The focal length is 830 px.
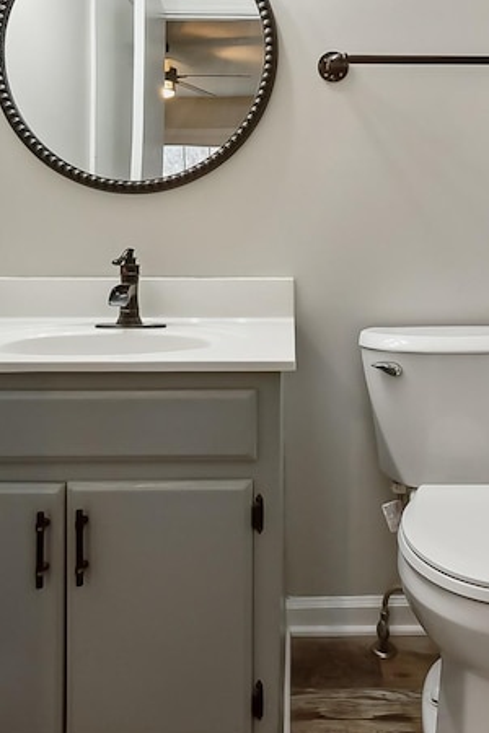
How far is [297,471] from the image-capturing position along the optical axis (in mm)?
2045

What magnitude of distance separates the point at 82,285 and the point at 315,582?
90 cm

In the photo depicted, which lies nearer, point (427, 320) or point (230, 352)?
point (230, 352)

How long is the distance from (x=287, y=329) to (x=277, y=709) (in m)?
0.72

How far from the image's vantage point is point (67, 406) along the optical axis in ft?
4.88

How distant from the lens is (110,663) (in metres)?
1.54

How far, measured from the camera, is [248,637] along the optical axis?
1524mm

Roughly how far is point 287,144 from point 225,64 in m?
0.24

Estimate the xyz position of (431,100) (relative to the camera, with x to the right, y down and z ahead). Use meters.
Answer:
(0.44, -0.63, 1.86)

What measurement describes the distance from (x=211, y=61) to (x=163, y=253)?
1.52 feet

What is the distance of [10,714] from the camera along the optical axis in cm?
156

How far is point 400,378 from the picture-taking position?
70.0 inches

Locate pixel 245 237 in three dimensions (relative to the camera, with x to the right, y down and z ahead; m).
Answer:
(0.00, -0.31, 1.95)

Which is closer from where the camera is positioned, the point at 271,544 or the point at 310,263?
the point at 271,544

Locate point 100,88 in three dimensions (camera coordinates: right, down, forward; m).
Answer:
(-0.34, -0.65, 1.90)

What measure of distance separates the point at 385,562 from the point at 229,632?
659 millimetres

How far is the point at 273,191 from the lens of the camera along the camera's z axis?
1929 millimetres

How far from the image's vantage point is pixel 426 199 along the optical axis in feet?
6.26

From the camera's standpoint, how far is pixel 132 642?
1.53 meters

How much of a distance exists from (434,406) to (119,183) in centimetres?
88

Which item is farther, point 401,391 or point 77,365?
point 401,391
